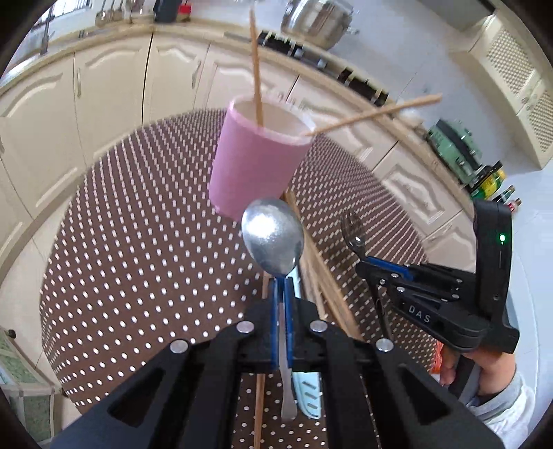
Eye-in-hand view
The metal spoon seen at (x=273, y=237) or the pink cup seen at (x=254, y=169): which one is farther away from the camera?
The pink cup is further away.
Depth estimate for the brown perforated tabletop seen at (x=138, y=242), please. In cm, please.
The depth is 16 centimetres.
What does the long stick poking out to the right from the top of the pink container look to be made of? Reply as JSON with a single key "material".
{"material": "wood"}
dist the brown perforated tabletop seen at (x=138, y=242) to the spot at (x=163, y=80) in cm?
Roughly 101 centimetres in a straight line.
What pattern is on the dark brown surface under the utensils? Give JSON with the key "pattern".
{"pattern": "small light dots in a regular grid"}
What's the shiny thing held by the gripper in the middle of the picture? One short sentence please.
It's a metal spoon.
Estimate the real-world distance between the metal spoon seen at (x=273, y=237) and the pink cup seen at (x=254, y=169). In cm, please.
Somewhere around 7 centimetres.
